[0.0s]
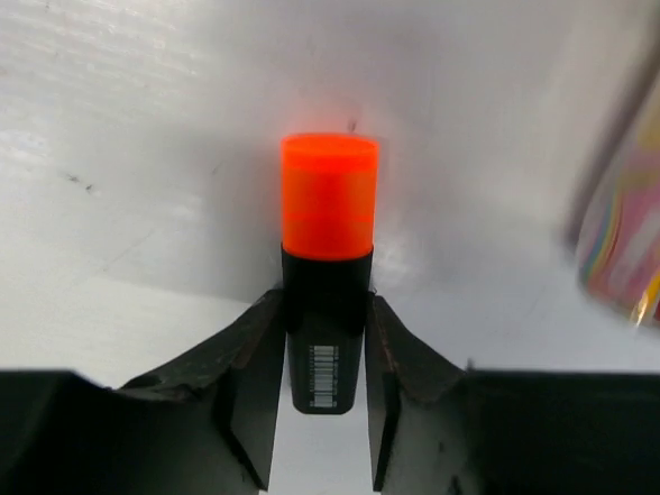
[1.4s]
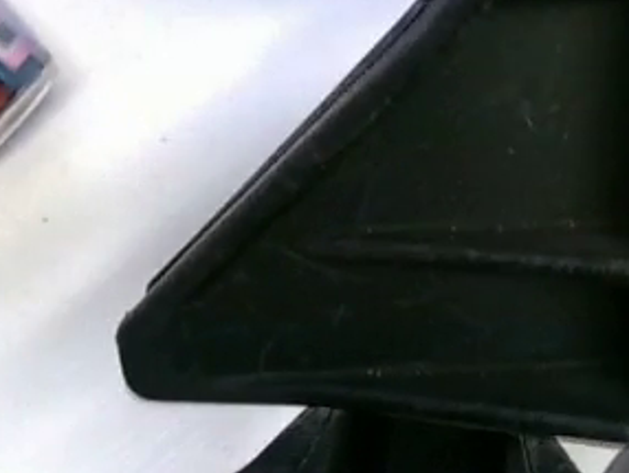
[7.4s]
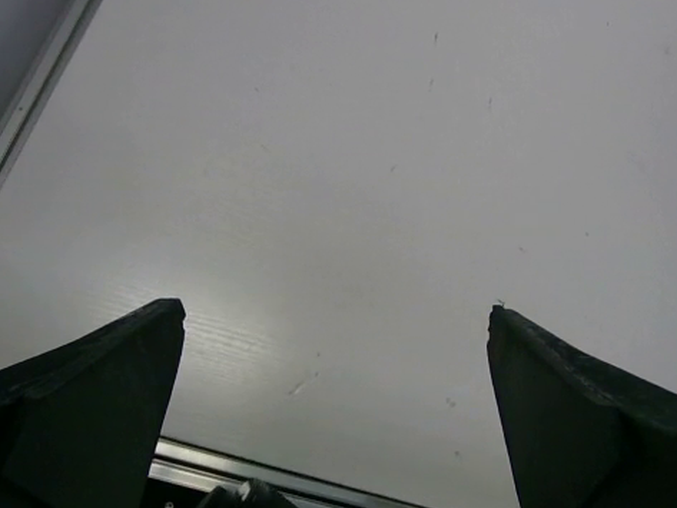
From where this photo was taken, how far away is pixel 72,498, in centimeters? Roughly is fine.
Pixel 72,498 sits about 9 cm away.

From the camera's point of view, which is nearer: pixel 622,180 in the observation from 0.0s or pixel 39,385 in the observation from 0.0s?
Pixel 39,385 in the observation from 0.0s is closer to the camera.

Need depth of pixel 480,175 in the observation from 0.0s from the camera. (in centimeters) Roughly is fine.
Roughly 14 cm.

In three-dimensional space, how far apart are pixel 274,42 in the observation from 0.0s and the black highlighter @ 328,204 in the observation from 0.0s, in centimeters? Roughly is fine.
Somewhere around 4 cm.

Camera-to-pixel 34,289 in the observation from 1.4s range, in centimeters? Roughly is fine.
Approximately 29 cm.

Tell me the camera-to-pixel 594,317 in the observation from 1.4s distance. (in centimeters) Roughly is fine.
Looks like 11 cm.

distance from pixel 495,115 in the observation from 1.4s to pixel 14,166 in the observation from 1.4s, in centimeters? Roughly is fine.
23 cm

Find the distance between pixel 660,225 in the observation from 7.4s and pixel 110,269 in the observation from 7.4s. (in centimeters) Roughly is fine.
approx 52 cm

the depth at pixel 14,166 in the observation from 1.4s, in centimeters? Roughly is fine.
I'd estimate 30 cm.

